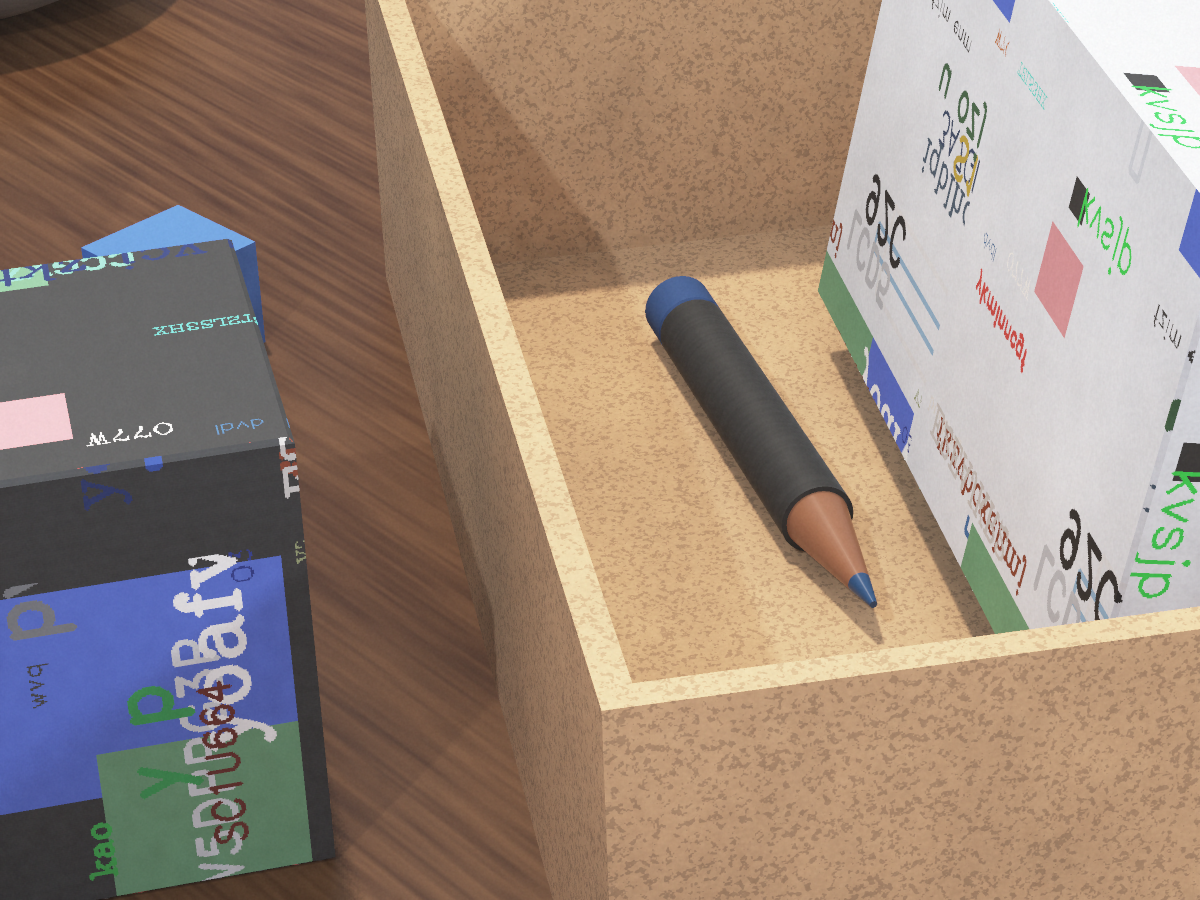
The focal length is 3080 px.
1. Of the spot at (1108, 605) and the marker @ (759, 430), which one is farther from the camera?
marker @ (759, 430)
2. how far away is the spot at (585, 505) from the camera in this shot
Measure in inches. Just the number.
22.2
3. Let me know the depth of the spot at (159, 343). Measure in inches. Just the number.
18.4
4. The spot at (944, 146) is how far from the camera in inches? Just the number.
21.2
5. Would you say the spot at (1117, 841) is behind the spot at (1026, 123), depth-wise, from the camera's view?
No.
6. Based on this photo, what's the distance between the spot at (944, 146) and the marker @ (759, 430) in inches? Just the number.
2.5
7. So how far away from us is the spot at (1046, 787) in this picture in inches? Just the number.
16.1
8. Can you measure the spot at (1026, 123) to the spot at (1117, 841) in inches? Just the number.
5.3
